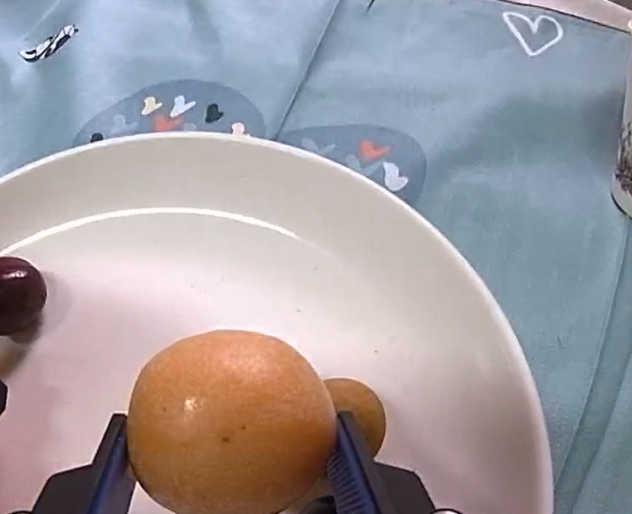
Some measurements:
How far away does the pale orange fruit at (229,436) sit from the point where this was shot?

9.3 centimetres

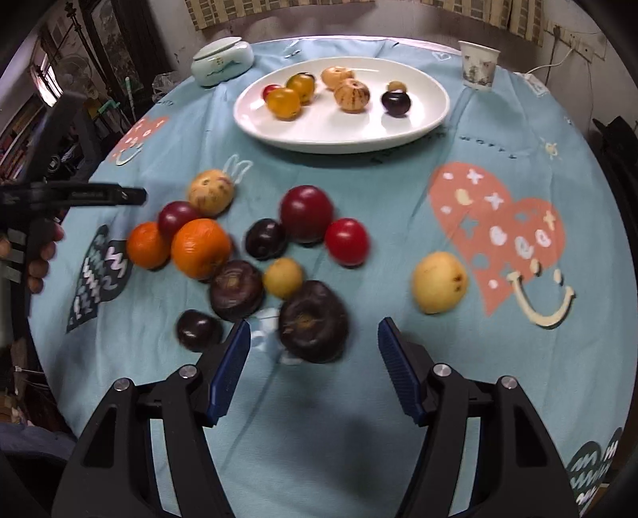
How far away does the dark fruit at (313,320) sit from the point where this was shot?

13.7 centimetres

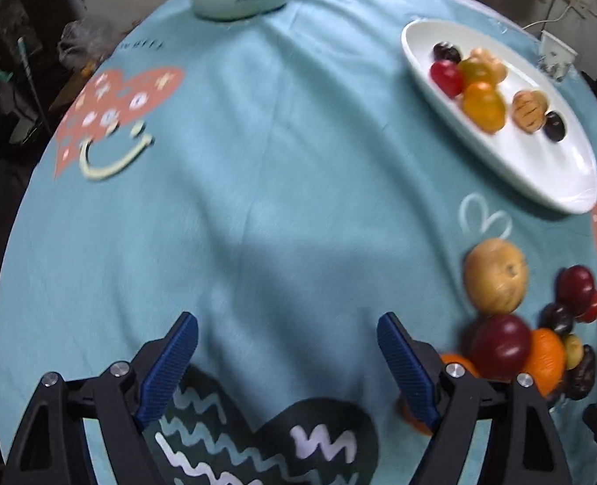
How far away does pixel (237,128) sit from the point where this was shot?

17.3 centimetres

